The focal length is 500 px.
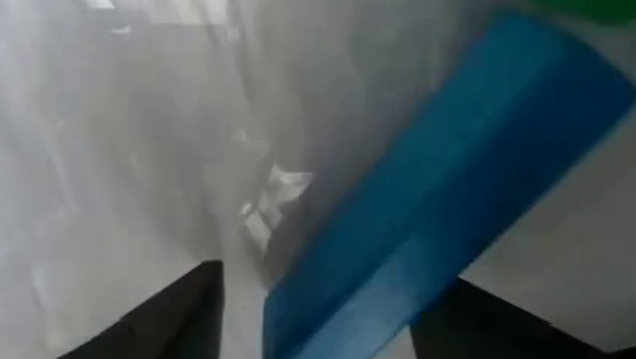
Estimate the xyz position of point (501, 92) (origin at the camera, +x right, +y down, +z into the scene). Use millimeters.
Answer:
(27, -13, 77)

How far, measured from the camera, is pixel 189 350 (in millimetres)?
77

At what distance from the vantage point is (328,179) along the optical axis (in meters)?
0.100

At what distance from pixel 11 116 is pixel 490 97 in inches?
3.36

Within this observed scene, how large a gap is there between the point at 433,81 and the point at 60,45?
0.067 meters

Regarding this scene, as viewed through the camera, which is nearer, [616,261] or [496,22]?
[496,22]

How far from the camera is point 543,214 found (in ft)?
0.346

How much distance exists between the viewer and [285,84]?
91 millimetres

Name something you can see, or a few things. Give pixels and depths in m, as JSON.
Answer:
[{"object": "blue bar block", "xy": [433, 196], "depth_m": 0.079}]

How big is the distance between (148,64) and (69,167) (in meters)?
0.028

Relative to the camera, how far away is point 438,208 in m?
0.080

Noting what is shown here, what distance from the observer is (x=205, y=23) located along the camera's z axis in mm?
85

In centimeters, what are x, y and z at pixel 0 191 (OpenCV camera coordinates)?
(-6.7, 0.2, 9.6)

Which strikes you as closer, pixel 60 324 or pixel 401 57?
pixel 401 57

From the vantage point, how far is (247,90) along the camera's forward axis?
3.57 inches

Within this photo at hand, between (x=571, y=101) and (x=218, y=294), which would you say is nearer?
(x=571, y=101)

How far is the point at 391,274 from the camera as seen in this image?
84 millimetres
